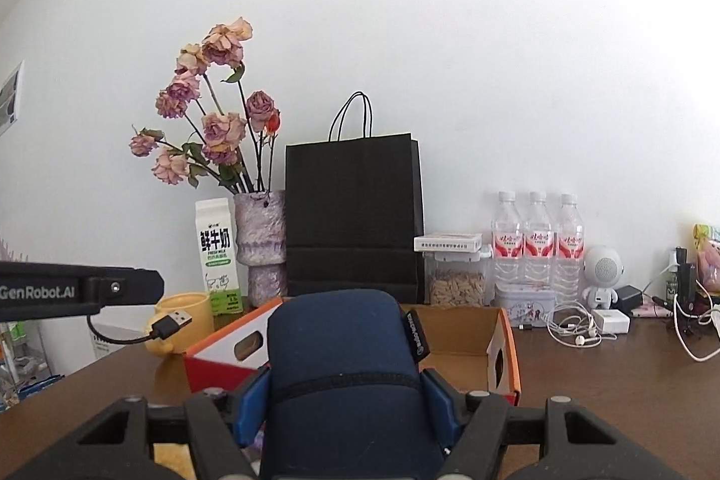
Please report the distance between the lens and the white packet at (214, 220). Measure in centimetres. Approx. 69.2 centimetres
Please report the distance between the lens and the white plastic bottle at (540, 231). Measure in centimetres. Approx. 61.3 centimetres
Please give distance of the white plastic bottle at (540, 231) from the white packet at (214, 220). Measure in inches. Approx. 24.3 inches
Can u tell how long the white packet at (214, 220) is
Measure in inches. Approx. 9.1 inches
